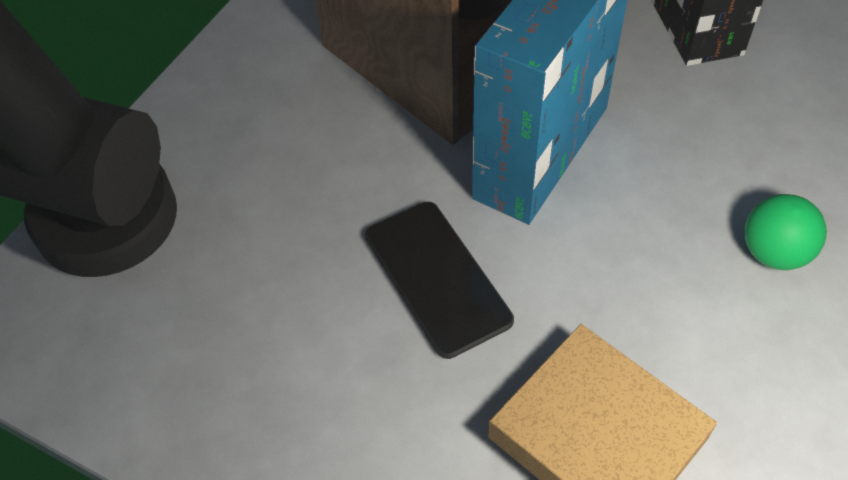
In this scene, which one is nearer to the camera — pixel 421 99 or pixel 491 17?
pixel 421 99

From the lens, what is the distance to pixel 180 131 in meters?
0.941

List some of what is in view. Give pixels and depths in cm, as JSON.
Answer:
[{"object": "phone", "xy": [439, 279], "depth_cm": 82.0}]

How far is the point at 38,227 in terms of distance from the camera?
0.833 m

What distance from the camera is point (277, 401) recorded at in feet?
2.515

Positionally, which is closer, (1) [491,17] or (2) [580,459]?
(2) [580,459]

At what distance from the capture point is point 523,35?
0.722 m

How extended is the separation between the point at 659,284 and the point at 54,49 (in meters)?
1.670

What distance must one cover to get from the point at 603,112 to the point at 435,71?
189 mm

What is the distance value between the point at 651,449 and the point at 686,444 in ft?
0.089

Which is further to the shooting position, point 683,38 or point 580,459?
point 683,38

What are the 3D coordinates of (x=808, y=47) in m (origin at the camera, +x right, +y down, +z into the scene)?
(0.408, -0.204, 0.980)

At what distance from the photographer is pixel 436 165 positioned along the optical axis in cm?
90.5

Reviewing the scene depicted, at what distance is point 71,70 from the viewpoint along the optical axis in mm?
2012

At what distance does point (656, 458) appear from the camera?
27.29 inches

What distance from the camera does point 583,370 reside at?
2.416 feet

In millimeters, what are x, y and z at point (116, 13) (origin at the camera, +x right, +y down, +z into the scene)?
(-702, -517, 2112)

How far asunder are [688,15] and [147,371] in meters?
0.627
